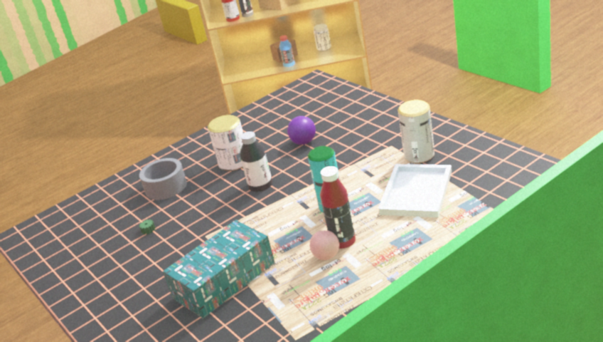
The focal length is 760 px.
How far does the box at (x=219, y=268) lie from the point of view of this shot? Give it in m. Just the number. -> 1.36
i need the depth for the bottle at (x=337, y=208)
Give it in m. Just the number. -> 1.39
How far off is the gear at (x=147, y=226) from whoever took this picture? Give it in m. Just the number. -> 1.60
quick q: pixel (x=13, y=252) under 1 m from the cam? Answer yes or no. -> no
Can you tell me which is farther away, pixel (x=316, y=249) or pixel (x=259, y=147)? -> pixel (x=259, y=147)
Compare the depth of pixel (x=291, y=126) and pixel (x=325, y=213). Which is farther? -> pixel (x=291, y=126)
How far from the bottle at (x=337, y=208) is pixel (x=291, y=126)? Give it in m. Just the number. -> 0.42
